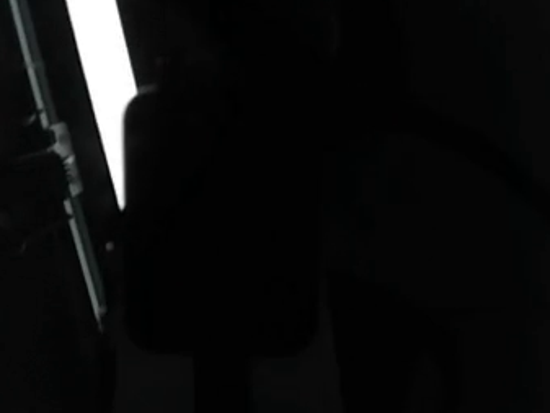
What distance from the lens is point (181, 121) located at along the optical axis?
0.717 feet

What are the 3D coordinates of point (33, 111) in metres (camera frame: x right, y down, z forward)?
(-0.062, -0.025, 0.207)

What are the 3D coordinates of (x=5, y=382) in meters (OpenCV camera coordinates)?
(-0.069, 0.046, 0.204)

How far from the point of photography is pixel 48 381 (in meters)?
0.208

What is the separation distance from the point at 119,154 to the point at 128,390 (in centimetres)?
6.2

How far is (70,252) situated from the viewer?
8.31 inches

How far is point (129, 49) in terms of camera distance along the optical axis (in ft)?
0.707

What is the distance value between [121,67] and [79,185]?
0.033 metres

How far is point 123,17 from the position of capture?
0.216 meters

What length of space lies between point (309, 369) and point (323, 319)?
0.048ft

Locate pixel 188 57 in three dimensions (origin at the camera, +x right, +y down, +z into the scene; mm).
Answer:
(-23, -40, 220)

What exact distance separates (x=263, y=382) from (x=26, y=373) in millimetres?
64

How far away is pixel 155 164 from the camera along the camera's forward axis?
0.710 feet

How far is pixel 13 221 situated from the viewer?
20.7cm

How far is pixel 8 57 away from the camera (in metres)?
0.207

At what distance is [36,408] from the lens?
20.6cm
